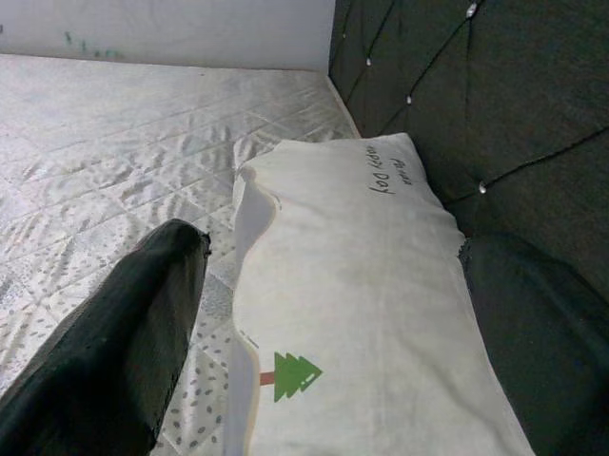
Q: Tell me how far into the scene the spot at pixel (487, 188) sits, measured from the camera. I need it in m.
A: approx. 0.507 metres
Q: Find the distance between the spot at pixel (472, 135) and the spot at pixel (340, 189). I need it in m.
A: approx. 0.204 metres
Q: Which is the more faraway one, the spot at pixel (238, 377) or the spot at pixel (472, 135)?
A: the spot at pixel (472, 135)
Q: Quick one: the spot at pixel (340, 189) or the spot at pixel (538, 172), which is farther out from the camera?
A: the spot at pixel (340, 189)
Q: Depth difference? the spot at pixel (87, 182) vs. the spot at pixel (523, 178). I need it in m.
A: approx. 0.299 metres
Q: So how far is the spot at pixel (87, 182) from the spot at pixel (487, 188)? I need it in m.
A: approx. 0.701 metres
